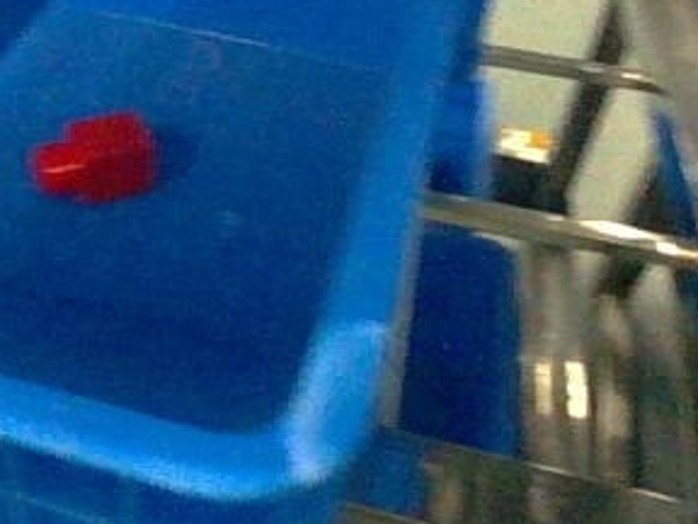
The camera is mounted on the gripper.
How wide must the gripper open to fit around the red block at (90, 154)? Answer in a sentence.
The span of the red block at (90, 154) from edge to edge is 4.3cm.

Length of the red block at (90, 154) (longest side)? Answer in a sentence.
End to end, the red block at (90, 154) spans about 6.4cm.

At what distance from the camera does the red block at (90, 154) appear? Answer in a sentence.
The range from the camera to the red block at (90, 154) is 49.1cm.

